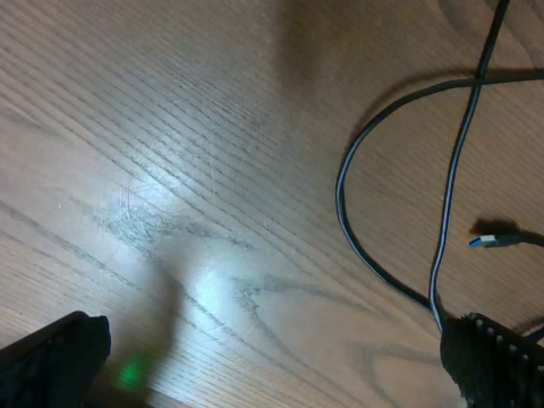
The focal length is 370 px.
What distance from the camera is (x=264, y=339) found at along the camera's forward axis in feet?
0.95

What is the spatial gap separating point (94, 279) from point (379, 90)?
0.23 m

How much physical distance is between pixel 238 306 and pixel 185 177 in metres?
0.11

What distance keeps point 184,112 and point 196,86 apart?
0.02m

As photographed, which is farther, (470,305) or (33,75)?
(470,305)

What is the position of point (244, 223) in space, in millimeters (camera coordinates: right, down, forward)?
(-19, 14, 251)

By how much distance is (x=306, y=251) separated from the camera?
25.9cm

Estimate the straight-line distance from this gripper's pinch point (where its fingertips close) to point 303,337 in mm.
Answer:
206

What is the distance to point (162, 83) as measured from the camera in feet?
0.71

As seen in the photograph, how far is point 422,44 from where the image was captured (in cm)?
20.9

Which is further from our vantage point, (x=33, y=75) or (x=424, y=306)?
(x=424, y=306)

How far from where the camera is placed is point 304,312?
0.28 metres

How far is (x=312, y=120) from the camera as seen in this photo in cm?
22.6

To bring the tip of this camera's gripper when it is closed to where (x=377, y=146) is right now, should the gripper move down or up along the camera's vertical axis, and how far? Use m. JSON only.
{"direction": "up", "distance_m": 0.070}

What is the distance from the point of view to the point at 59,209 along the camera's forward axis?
0.812 ft

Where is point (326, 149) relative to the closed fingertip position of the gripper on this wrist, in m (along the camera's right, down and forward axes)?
(0.034, -0.069, 0.137)

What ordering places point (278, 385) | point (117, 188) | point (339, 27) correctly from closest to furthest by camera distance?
point (339, 27), point (117, 188), point (278, 385)

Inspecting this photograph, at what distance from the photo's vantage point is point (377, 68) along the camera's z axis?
0.21 m

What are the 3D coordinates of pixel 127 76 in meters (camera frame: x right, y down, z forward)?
(-0.084, -0.075, 0.216)

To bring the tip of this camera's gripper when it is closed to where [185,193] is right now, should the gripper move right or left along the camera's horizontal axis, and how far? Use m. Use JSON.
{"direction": "left", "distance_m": 0.058}

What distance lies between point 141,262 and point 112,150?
0.267 feet

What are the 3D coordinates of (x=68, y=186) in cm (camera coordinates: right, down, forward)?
(-13.3, -1.1, 24.1)

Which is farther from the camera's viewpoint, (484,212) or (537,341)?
(537,341)

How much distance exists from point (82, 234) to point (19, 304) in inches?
3.27

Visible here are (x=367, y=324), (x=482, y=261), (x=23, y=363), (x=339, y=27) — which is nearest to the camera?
(x=23, y=363)

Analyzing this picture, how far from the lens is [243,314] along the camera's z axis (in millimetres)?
280

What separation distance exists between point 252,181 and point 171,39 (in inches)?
3.77
